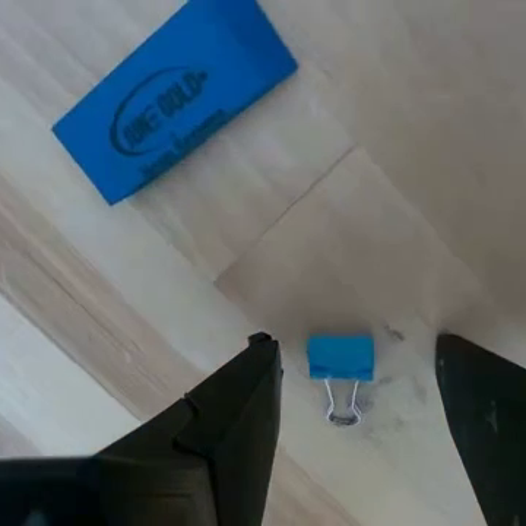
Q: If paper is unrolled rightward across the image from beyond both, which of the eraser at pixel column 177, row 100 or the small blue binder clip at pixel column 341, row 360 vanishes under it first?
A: the eraser
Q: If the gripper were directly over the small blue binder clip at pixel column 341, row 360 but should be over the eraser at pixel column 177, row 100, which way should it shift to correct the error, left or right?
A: left
